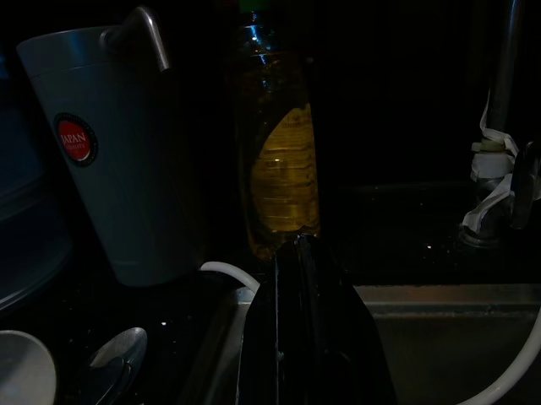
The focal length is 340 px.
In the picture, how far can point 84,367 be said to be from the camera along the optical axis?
0.234 metres

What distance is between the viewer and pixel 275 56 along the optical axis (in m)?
0.288

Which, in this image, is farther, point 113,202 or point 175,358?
point 113,202

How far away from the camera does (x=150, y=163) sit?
0.297 m

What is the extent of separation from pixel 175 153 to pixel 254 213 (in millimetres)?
105

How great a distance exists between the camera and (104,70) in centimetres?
26.2

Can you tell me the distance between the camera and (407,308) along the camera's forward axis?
0.313 meters

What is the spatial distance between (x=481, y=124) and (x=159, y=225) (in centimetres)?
30.9

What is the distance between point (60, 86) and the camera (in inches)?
10.54

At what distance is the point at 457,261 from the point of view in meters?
0.325

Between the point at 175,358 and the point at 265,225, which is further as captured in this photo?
the point at 265,225

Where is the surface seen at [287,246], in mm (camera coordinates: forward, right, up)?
(99, 5, -15)

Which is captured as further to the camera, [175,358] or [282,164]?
[282,164]

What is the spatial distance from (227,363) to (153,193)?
0.162 m

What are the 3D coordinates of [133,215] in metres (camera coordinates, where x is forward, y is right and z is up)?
(0.309, -0.125, -0.018)

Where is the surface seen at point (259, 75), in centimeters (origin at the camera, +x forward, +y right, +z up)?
(29.5, -0.9, 10.5)

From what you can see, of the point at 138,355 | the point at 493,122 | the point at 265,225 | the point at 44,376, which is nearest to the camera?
the point at 44,376

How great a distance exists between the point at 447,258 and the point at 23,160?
45.2cm

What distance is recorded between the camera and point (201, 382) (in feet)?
0.846

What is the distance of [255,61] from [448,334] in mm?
295

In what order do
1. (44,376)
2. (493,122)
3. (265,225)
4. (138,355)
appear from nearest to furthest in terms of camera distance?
1. (44,376)
2. (138,355)
3. (493,122)
4. (265,225)

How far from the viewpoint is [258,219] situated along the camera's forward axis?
0.364 meters

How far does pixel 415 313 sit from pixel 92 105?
33.2 centimetres
